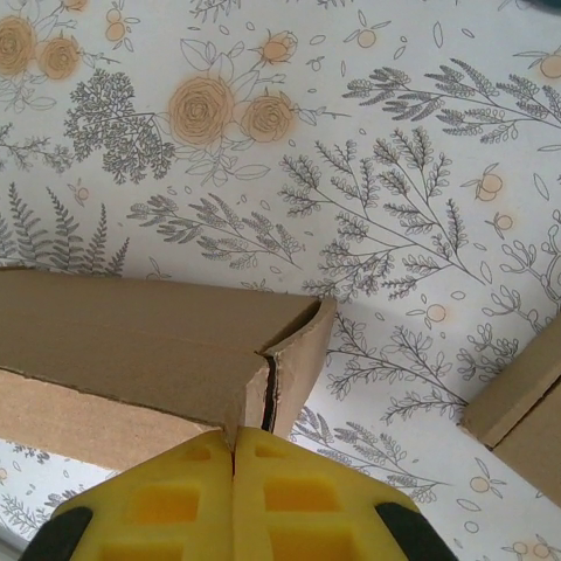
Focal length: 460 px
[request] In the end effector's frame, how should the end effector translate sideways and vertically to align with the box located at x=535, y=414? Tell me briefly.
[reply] Move 0.126m to the right and 0.057m down.
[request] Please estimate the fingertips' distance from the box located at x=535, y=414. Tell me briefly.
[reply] Distance is 0.157m.
